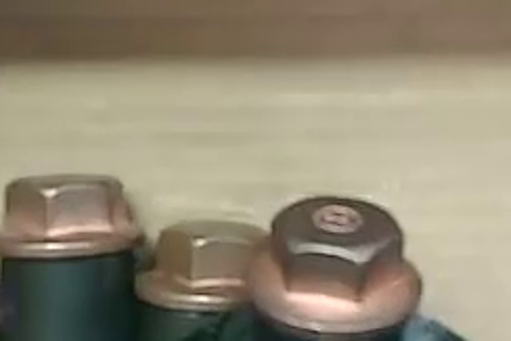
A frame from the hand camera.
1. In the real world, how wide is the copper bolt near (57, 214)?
0.011 meters.
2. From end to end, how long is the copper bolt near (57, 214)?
0.017 meters.
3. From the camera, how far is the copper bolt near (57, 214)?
0.125 meters.
